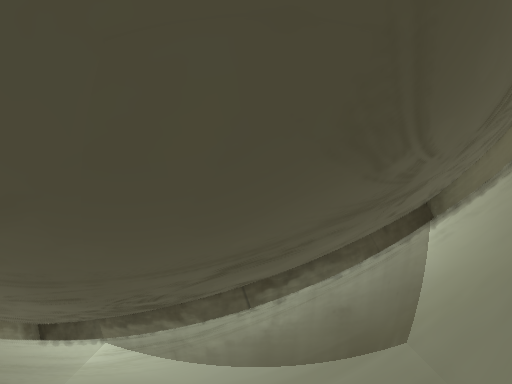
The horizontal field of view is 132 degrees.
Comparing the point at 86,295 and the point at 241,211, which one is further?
the point at 86,295

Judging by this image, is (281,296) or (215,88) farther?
(281,296)

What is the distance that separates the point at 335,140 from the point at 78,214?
10.01 inches

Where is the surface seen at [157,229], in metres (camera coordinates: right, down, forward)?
(-0.115, 0.044, 0.240)

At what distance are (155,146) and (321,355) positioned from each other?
0.578ft

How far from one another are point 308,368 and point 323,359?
0.012m

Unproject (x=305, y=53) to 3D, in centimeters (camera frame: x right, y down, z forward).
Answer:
(2.9, -8.0, 10.9)

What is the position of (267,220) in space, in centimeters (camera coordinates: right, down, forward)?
(1.8, 4.4, 34.1)

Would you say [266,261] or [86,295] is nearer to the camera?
[86,295]

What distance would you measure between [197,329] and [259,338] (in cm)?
60.1

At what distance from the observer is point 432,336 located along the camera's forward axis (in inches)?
2.52

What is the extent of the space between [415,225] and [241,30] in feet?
6.611

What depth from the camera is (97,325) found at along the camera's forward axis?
1200mm

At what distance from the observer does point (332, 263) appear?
144.0 centimetres

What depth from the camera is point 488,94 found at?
0.723 ft

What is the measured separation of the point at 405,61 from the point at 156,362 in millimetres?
431

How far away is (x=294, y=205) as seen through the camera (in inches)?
12.77

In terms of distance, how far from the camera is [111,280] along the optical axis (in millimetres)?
371

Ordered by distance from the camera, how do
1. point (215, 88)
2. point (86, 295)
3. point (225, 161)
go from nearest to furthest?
point (215, 88)
point (225, 161)
point (86, 295)

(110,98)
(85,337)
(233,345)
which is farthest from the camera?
(85,337)

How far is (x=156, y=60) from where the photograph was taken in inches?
3.37

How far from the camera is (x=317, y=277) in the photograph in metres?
1.401

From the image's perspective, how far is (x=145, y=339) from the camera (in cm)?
66.1
